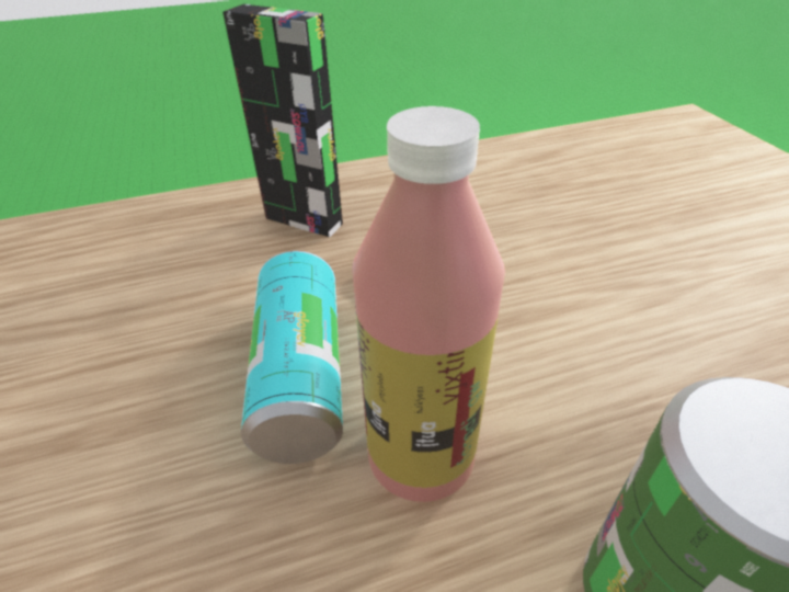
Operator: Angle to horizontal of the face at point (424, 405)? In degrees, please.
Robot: Roughly 90°.
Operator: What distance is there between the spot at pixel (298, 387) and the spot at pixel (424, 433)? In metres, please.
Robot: Roughly 0.072 metres.
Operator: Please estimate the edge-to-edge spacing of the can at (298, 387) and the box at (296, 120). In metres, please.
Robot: Roughly 0.083 metres.
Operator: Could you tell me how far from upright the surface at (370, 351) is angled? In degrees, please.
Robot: Roughly 0°.
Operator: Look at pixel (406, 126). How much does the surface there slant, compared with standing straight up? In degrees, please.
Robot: Roughly 90°.
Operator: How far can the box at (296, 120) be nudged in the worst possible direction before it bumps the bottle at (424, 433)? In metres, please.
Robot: Roughly 0.190 metres.
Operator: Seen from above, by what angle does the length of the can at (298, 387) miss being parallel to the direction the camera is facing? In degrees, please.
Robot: Roughly 6°.
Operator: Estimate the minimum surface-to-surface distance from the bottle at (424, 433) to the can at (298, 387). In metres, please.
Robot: Roughly 0.012 metres.
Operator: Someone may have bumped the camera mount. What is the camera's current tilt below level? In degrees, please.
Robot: Roughly 42°.
